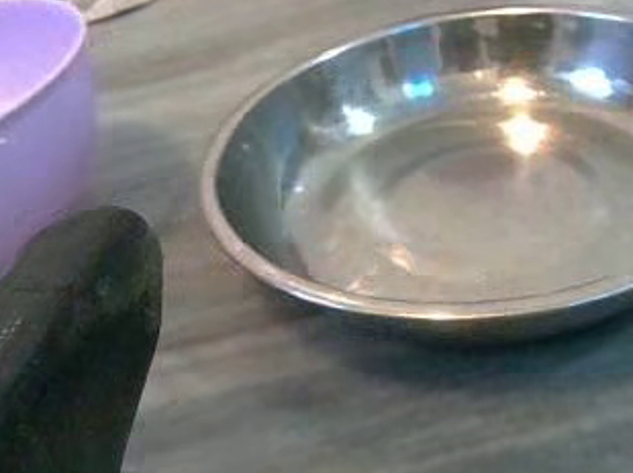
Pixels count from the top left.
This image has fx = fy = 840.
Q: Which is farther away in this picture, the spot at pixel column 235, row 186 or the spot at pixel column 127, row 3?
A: The spot at pixel column 127, row 3.
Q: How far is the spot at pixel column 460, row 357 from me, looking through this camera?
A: 195 mm.
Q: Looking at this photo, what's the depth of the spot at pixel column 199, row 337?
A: 223 mm.
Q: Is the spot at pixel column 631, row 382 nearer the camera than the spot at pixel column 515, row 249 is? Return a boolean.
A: True
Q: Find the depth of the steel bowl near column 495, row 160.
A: 252 mm.
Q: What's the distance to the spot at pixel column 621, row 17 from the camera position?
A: 250 mm.
